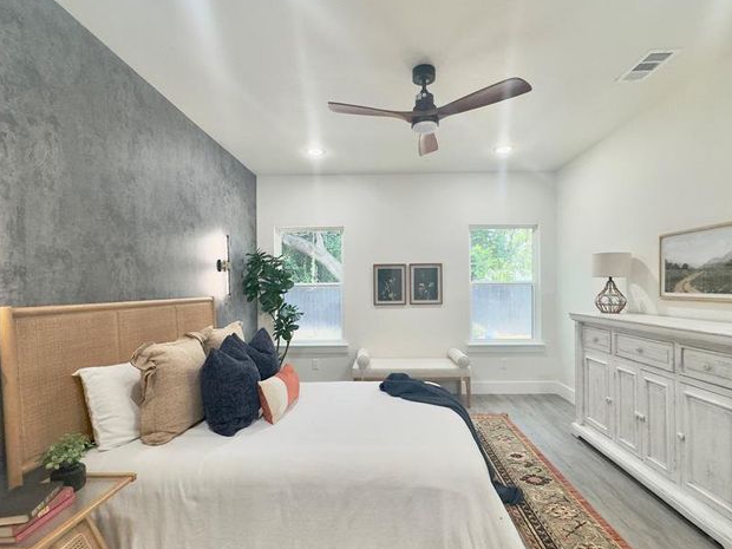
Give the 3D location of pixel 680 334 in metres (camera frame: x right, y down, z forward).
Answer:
(1.86, 0.36, 2.24)

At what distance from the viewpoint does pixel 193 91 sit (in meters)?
2.86

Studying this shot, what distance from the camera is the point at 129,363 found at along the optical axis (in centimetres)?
220

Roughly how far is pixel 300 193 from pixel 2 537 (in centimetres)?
428

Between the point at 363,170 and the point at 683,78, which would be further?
the point at 363,170

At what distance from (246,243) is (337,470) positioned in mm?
3487

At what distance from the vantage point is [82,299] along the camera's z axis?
2114 mm

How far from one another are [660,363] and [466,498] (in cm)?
174

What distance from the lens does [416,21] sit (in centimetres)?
210

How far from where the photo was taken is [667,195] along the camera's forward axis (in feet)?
9.79

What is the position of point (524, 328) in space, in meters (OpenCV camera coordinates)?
(2.07, 0.71, 4.97)

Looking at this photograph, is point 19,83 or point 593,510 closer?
point 19,83

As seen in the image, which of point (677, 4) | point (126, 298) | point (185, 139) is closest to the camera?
point (677, 4)

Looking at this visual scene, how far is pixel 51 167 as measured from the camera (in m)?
1.95

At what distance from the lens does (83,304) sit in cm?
211

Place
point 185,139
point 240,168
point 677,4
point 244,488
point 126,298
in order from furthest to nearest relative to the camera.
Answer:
point 240,168, point 185,139, point 126,298, point 677,4, point 244,488

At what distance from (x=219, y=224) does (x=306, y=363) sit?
2.07 metres

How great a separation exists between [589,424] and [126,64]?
4.34m

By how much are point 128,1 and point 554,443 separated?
4.18 meters

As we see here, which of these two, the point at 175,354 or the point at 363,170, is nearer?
the point at 175,354

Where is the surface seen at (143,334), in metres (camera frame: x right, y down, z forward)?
(-1.41, 0.39, 2.49)

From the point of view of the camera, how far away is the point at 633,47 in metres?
2.34

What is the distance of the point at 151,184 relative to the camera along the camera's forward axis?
278cm
